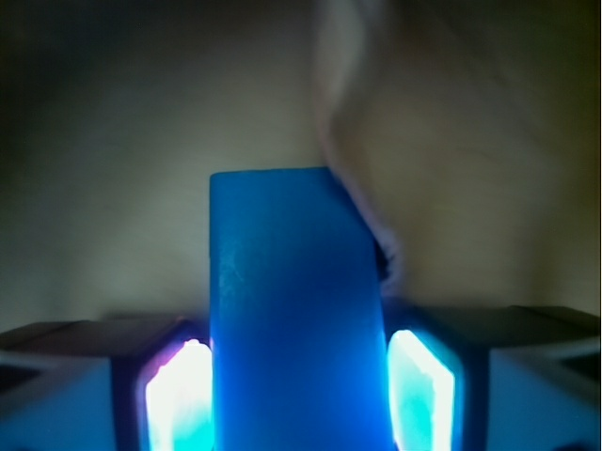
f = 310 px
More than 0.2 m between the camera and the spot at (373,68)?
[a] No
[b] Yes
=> a
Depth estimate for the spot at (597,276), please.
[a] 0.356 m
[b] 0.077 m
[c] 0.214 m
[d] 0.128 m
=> b
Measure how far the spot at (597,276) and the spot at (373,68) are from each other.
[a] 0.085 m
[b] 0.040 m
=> a
